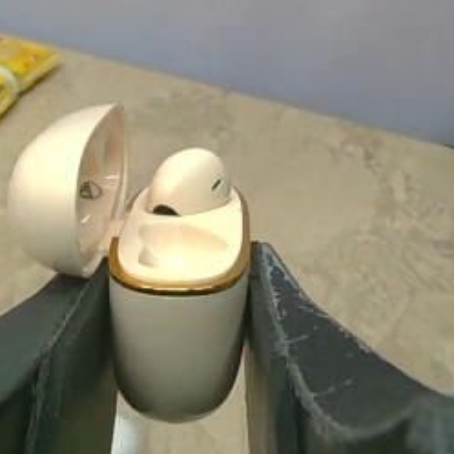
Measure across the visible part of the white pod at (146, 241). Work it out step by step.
True span ≈ 5.1 cm
Endpoints: (63, 119), (236, 372)
Span in the image = sqrt((236 - 63)^2 + (372 - 119)^2) = 306 px
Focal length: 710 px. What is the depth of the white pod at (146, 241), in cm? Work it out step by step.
Depth = focal length * true span / span in the image = 710 * 5.1 / 306 = 11.8 cm
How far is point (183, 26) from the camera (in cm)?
76.0
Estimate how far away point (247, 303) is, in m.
0.119
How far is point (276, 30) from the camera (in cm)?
72.1
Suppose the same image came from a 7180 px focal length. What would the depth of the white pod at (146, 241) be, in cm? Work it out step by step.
Depth = focal length * true span / span in the image = 7180 * 5.1 / 306 = 119.7 cm
